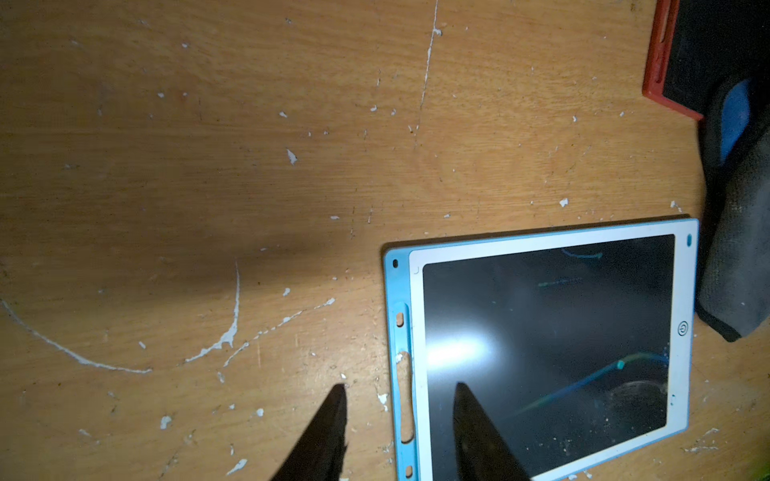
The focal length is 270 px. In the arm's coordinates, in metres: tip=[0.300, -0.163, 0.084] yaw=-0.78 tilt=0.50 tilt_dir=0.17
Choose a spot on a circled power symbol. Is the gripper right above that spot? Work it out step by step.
Circled power symbol: pixel (682, 328)
Where the gripper would land: (355, 321)
Offset right in the picture ≈ 0.299 m
Offset up in the picture ≈ -0.036 m
Picture right, in the arm's axes = (cos(yaw), sin(yaw)) = (cos(-0.78), sin(-0.78)) = (0.711, -0.703)
Picture up, in the arm's axes = (-sin(yaw), cos(yaw)) = (0.703, 0.711)
Move = offset right × picture right + offset up × picture up = 0.299 × (0.711, -0.703) + (-0.036) × (0.703, 0.711) = (0.187, -0.236) m
Target = tip + move = (0.300, -0.163) + (0.187, -0.236) = (0.487, -0.399) m
Distance to move = √(0.187² + (-0.236)²) = 0.301 m
Lined up (within 0.02 m)? 0.301 ≥ 0.02, so no
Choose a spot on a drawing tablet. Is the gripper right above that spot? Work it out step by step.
Drawing tablet: pixel (542, 354)
Where the gripper would land: (355, 321)
Offset right in the picture ≈ 0.138 m
Offset up in the picture ≈ -0.038 m
Picture right, in the arm's axes = (cos(yaw), sin(yaw)) = (cos(-0.78), sin(-0.78)) = (0.711, -0.703)
Picture up, in the arm's axes = (-sin(yaw), cos(yaw)) = (0.703, 0.711)
Move = offset right × picture right + offset up × picture up = 0.138 × (0.711, -0.703) + (-0.038) × (0.703, 0.711) = (0.071, -0.124) m
Target = tip + move = (0.300, -0.163) + (0.071, -0.124) = (0.371, -0.287) m
Distance to move = √(0.071² + (-0.124)²) = 0.143 m
Lined up (within 0.02 m)? 0.143 ≥ 0.02, so no
